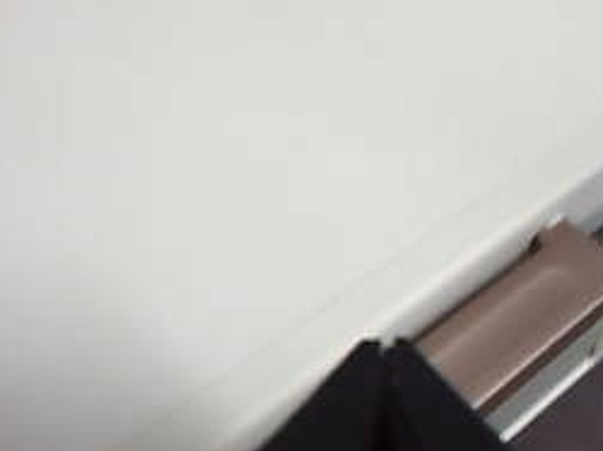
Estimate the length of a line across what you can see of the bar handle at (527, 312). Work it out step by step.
Actual size: about 2.5 cm
Opposite edges: (497, 277), (558, 349)
Size in the image = sqrt((558 - 497)^2 + (349 - 277)^2) = 94 px
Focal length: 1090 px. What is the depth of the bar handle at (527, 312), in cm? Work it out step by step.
Depth = focal length * actual size / size in the image = 1090 * 2.5 / 94 = 29.0 cm
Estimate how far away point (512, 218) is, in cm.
29.3
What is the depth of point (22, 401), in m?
0.238
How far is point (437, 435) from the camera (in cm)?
10.3
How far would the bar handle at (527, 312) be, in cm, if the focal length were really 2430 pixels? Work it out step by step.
Depth = focal length * actual size / size in the image = 2430 * 2.5 / 94 = 64.6 cm
